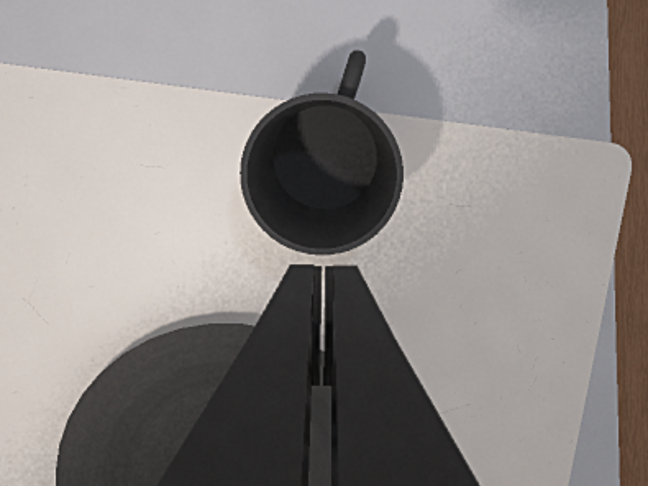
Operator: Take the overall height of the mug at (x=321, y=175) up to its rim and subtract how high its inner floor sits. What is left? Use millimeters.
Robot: 90
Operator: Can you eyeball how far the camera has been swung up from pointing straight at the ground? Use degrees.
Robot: 14
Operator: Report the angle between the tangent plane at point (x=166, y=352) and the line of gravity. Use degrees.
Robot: 76
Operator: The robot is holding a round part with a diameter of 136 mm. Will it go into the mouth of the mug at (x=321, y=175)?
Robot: no
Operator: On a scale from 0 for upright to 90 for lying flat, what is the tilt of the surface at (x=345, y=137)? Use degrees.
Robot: 90
